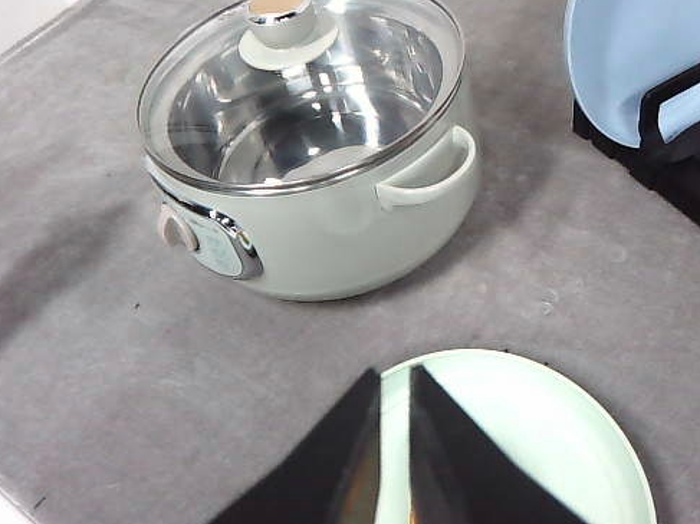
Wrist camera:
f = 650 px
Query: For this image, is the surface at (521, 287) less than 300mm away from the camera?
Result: nope
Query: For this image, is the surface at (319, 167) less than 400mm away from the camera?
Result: nope
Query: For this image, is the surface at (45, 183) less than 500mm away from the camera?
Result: nope
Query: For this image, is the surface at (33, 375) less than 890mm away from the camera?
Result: yep
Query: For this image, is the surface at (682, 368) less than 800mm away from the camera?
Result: yep
